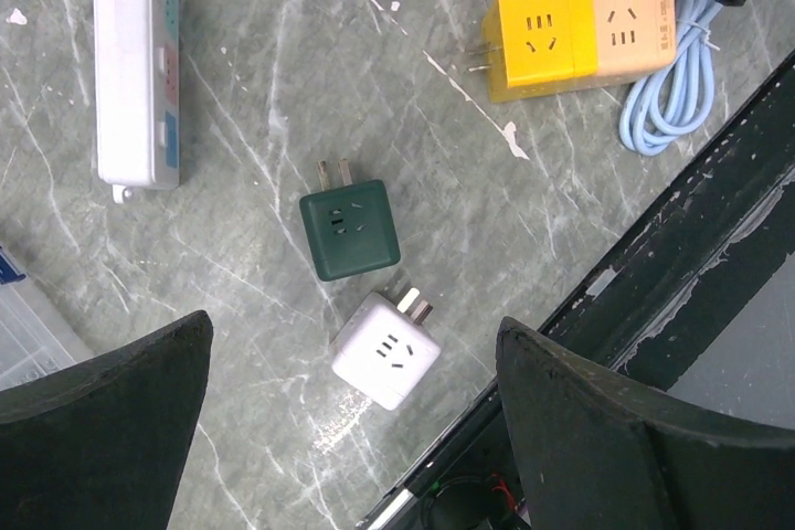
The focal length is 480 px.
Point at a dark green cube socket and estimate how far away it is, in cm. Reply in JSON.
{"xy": [346, 212], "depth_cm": 30.5}
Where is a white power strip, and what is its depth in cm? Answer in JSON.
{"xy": [135, 22], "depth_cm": 25.9}
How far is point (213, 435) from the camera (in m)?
0.372
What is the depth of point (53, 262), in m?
0.342
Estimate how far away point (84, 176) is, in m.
0.337
